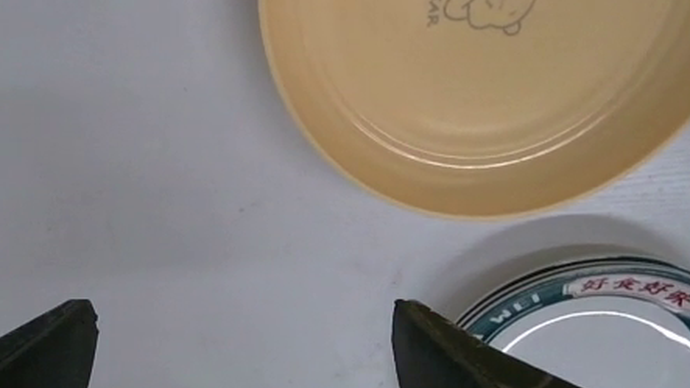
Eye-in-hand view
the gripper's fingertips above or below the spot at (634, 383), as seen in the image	above
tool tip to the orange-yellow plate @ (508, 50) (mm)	201
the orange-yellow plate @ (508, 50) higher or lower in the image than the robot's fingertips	higher
